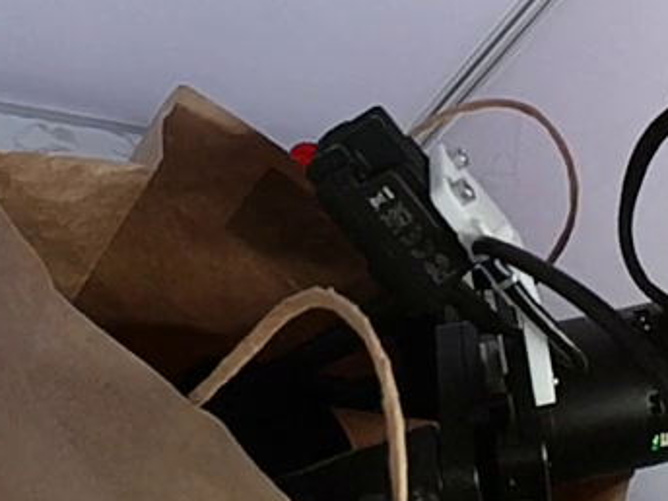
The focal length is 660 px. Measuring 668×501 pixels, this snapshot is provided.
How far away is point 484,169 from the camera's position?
3.173 feet

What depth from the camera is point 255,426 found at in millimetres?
251

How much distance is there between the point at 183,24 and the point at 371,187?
59.2cm

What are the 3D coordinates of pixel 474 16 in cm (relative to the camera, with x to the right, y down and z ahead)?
(20.0, -33.4, 88.0)

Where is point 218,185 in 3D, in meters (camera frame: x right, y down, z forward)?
(-0.047, -0.026, 0.264)

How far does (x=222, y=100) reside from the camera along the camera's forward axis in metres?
0.80

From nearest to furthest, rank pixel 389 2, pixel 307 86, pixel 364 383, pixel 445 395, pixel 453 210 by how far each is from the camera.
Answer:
pixel 453 210, pixel 445 395, pixel 364 383, pixel 389 2, pixel 307 86

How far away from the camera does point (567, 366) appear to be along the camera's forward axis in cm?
18.9

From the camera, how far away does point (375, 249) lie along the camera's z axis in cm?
17.0

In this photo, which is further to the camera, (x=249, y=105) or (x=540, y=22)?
(x=540, y=22)

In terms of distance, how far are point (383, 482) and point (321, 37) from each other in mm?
700

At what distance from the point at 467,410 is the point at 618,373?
0.164 feet

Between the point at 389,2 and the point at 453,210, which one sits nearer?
the point at 453,210

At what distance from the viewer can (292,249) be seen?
0.29 m

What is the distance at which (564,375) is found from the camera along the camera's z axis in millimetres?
189

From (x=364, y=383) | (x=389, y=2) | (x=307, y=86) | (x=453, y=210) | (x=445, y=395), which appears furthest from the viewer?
(x=307, y=86)

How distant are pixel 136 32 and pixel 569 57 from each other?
0.59 meters

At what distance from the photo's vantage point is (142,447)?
0.17m

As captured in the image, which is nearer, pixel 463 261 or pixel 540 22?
pixel 463 261

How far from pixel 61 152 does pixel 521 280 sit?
57.7 cm

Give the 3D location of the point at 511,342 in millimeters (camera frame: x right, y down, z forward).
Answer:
(52, 28, 187)

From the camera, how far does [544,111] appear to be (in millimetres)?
897

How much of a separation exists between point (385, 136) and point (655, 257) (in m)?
0.73
